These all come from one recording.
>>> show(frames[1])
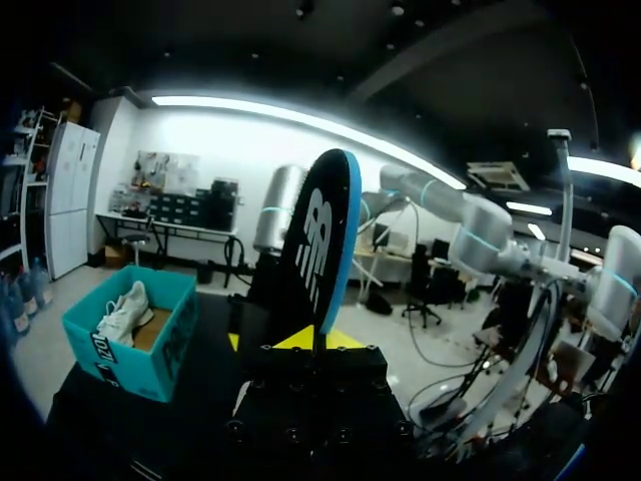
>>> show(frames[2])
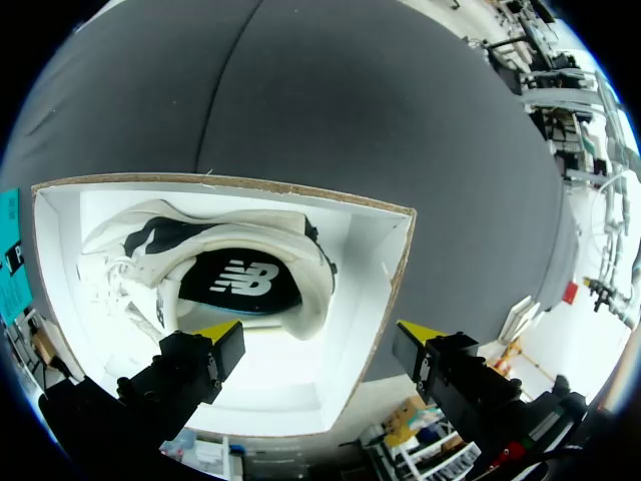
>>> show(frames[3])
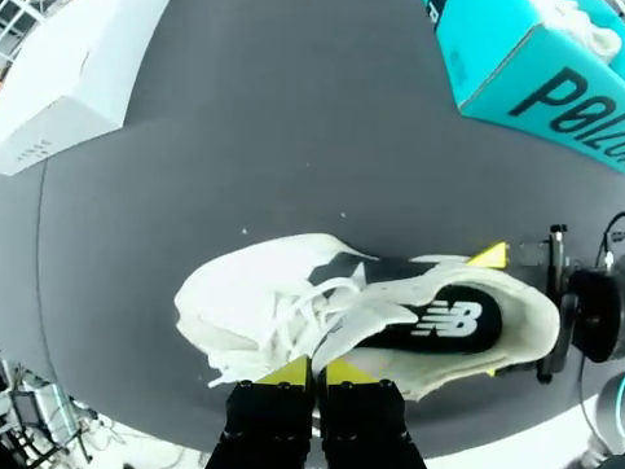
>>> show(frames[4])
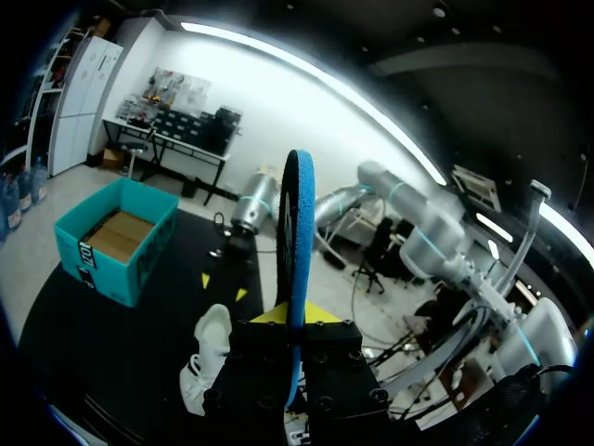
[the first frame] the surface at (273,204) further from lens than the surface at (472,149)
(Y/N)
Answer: N
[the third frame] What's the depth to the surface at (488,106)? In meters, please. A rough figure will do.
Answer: 0.2m
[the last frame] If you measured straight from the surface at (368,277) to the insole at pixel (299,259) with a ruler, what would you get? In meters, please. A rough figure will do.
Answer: 3.5m
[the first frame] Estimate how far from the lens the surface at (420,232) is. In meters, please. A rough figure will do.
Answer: 3.9m
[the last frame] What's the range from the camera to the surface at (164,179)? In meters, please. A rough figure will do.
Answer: 2.6m
